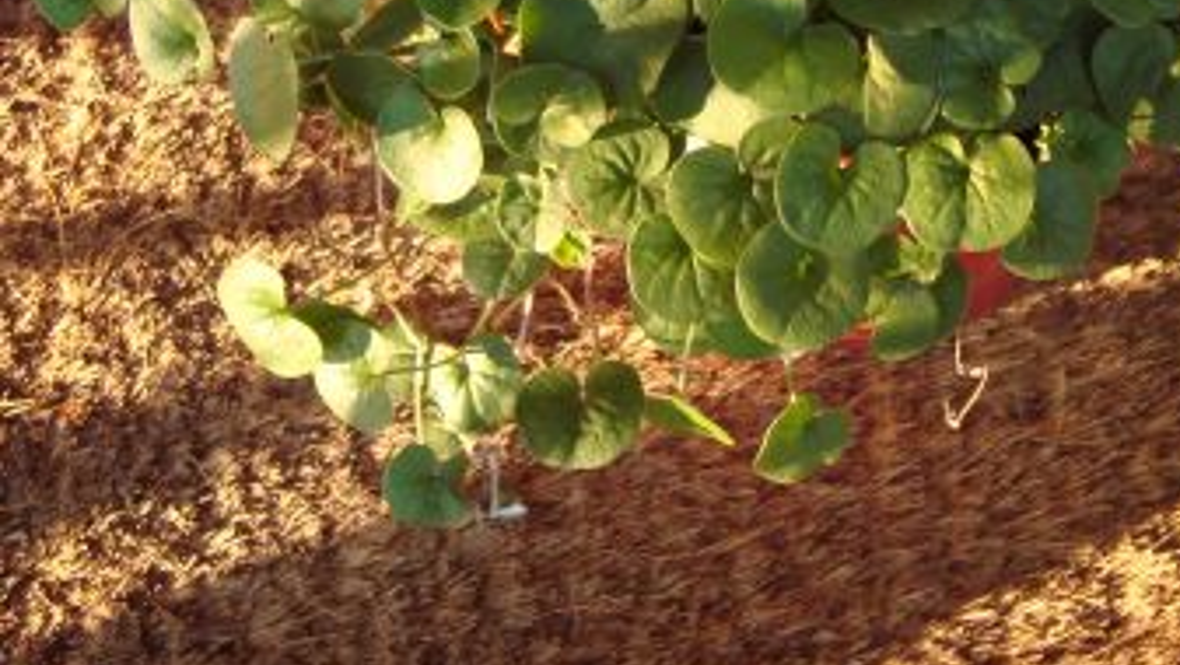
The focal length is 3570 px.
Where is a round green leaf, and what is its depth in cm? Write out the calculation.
Position in the image: (779, 50)
Edge pixels: (712, 15), (852, 89)
Size in the image = √((852 − 712)² + (89 − 15)²) = 158 px
True size ≈ 3.1 cm
Distance = focal length × true size / size in the image = 3570 × 3.1 / 158 = 70.0 cm
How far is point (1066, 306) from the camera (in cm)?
94.4
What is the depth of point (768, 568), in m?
0.92
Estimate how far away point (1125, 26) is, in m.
0.72
